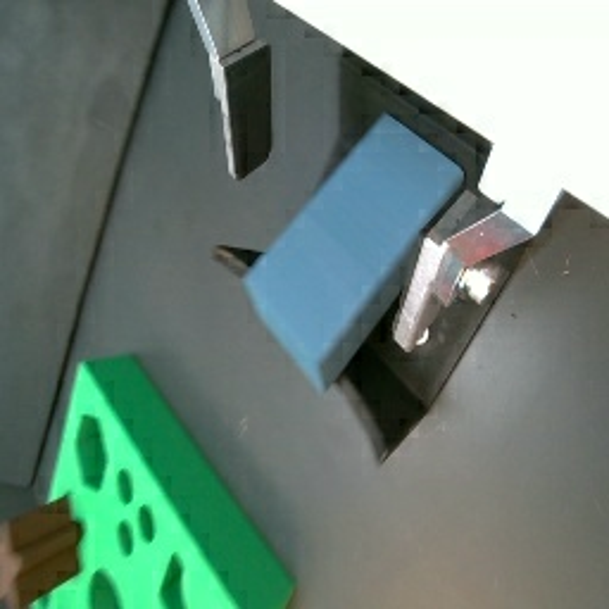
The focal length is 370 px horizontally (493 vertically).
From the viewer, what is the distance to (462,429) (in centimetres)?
20.7

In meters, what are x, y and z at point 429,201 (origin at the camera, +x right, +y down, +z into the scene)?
(0.061, -0.037, 0.173)

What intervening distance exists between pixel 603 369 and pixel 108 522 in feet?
1.150

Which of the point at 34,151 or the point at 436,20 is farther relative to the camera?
the point at 34,151

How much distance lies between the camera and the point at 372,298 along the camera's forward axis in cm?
16.2

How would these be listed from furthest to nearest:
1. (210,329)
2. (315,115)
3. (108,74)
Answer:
(108,74)
(210,329)
(315,115)

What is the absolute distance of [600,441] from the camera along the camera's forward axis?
0.572 ft

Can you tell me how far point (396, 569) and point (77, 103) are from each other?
0.390 meters

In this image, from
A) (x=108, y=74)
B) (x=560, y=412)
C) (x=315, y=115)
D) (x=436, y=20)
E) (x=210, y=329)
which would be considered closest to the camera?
(x=436, y=20)

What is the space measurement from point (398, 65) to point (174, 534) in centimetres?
26.9

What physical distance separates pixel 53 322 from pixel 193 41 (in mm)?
278

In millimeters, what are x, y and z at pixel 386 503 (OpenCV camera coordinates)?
(56, 92, 231)

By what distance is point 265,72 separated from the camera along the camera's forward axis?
143 mm

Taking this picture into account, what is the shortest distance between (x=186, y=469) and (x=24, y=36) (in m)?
0.309

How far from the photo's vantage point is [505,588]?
0.645 feet

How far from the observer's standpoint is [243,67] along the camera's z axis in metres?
0.135

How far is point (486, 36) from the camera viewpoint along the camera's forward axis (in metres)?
0.061

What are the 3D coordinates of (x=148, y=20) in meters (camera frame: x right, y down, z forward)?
(-0.131, -0.191, 0.326)

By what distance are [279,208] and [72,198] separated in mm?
236

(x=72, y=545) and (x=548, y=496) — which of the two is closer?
(x=548, y=496)

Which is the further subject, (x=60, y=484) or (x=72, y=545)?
(x=60, y=484)

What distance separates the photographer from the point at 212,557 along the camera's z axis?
25.3 centimetres

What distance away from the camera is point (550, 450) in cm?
18.5
